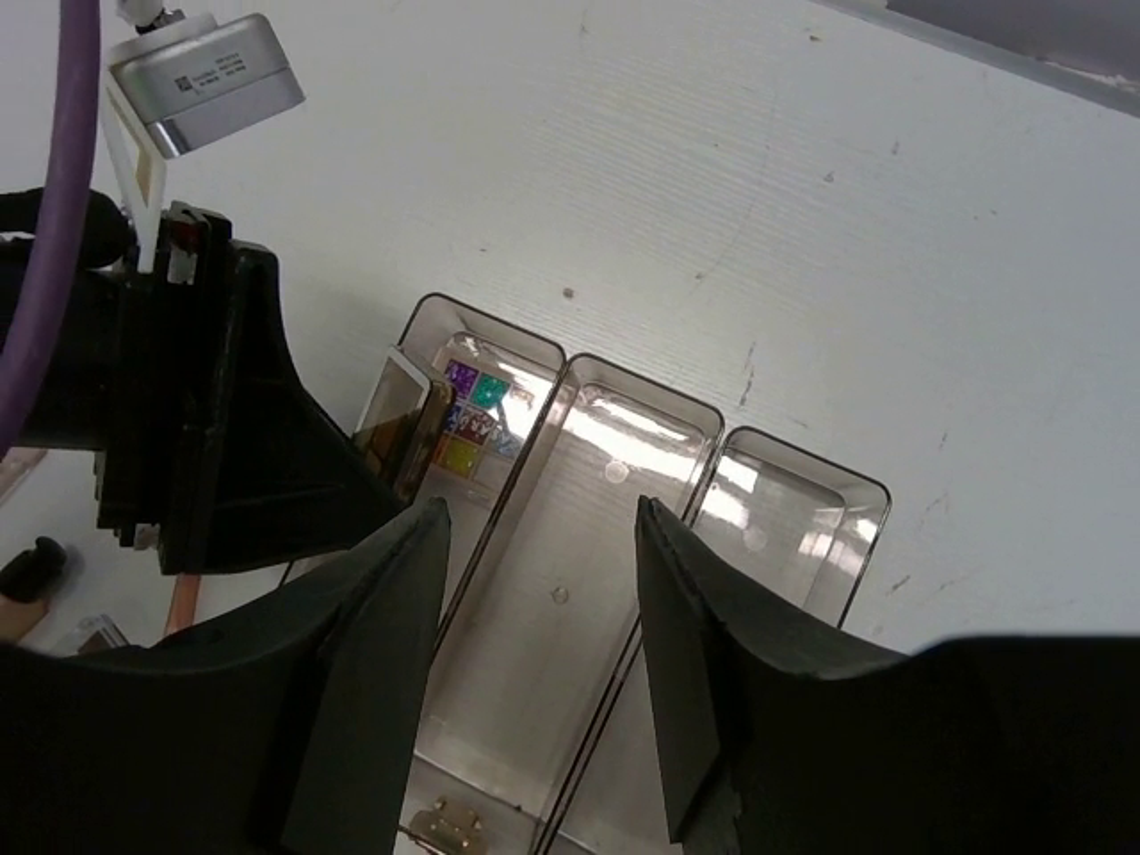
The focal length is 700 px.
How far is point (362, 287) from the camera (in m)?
0.40
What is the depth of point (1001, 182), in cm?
38.2
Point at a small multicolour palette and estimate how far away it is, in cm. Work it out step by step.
Location: (476, 449)
Endpoints: (457, 474), (495, 377)
Apparent span = sqrt((495 - 457)**2 + (474 - 377)**2) = 104 px
Actual span ~ 5.7 cm
Distance = focal length * actual span / apparent span = 700 * 5.7 / 104 = 38.4 cm
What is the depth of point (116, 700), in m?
0.04
